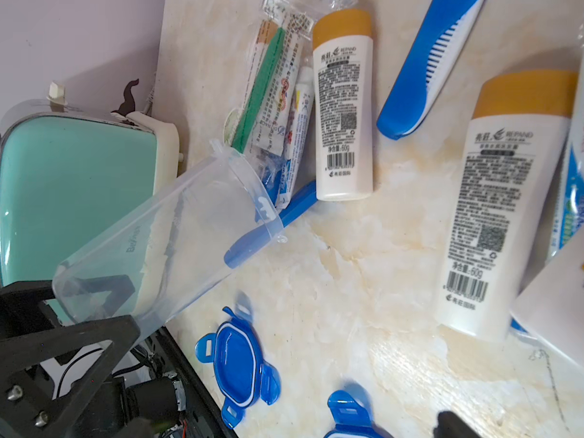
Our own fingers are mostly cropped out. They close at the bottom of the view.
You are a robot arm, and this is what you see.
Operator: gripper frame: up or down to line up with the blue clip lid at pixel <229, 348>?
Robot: Down.
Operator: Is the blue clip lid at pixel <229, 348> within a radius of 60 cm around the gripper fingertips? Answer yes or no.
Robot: Yes.
